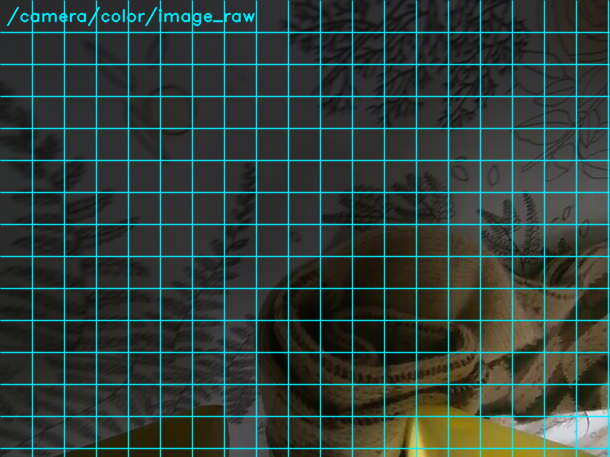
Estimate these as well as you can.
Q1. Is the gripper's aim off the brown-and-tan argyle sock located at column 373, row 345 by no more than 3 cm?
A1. Yes.

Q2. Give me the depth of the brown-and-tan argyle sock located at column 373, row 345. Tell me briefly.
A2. That's 9 cm.

